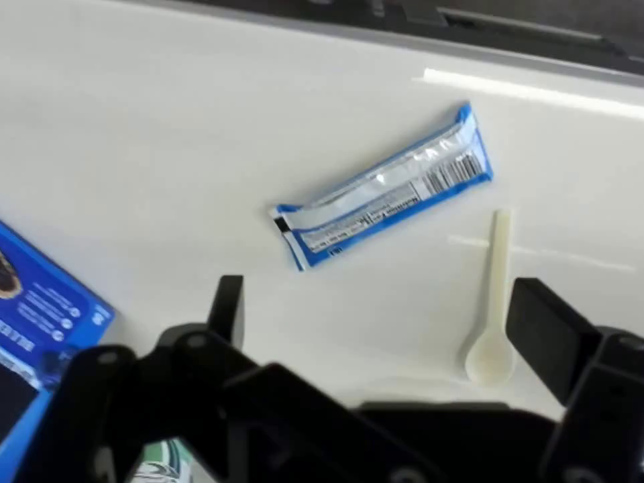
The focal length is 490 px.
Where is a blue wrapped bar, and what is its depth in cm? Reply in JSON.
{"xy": [386, 190], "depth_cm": 29.0}
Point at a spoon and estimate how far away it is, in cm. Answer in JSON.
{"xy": [491, 359], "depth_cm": 37.4}
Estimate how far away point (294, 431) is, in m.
0.081
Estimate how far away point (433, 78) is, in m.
0.272
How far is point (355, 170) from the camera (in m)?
0.303
